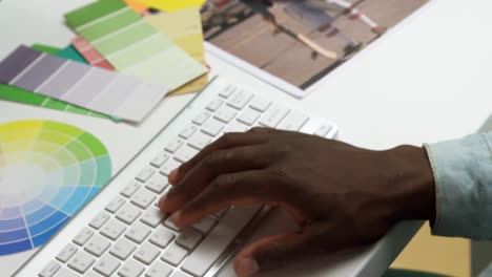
Camera distance of pixel [76, 111] in inches? Use a full sentence.
The depth of pixel [76, 111] is 31.1in.

how far away is the keyboard key at [273, 115] from the camera in this shot
Give it in inches. Use a full sentence.
In this image, the depth of the keyboard key at [273, 115] is roughly 29.4in.

Depth to pixel [160, 156], please. Give it in inches. Use a full sentence.
The image puts pixel [160, 156] at a depth of 28.9in.

What is the distance between the camera and pixel [55, 96] in inches? Use a full sentence.
The distance between the lens and pixel [55, 96] is 31.5in.

the depth at pixel [351, 125] in inches? Use a full sentence.
The distance from the camera to pixel [351, 125] comes out to 29.9in.

